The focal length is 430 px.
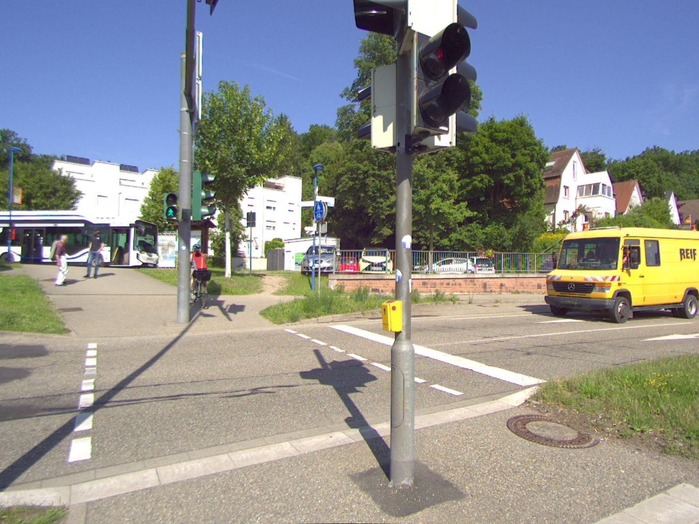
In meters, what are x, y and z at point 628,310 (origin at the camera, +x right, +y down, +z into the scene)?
(8.10, 1.34, 12.47)

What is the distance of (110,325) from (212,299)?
3.80m

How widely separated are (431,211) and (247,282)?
9834 millimetres

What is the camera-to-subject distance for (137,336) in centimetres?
768

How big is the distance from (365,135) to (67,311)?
31.1 ft

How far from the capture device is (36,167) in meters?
38.3

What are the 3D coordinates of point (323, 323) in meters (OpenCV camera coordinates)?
(-0.57, 1.30, 9.51)

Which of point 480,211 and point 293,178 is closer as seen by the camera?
point 480,211

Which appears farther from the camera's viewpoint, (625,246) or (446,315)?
(625,246)

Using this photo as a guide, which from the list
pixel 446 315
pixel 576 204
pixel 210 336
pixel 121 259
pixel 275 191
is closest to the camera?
pixel 210 336

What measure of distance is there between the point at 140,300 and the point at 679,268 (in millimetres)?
16292

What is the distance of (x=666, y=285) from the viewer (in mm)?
13329

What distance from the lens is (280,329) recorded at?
849 cm

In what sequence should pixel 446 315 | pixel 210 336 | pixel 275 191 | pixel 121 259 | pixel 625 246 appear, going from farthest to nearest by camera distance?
pixel 275 191, pixel 121 259, pixel 625 246, pixel 446 315, pixel 210 336

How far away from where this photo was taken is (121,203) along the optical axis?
50369 mm

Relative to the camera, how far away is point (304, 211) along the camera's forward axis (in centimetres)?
7246

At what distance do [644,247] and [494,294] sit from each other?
5.72 meters

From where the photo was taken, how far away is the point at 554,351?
7.14 metres

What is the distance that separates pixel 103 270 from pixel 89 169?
3977cm

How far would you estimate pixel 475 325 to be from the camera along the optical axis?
32.2 feet

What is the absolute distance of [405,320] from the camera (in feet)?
33.7

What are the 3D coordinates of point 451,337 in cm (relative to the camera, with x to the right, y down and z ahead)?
(193, 139, 817)

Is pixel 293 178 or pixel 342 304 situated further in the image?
pixel 293 178
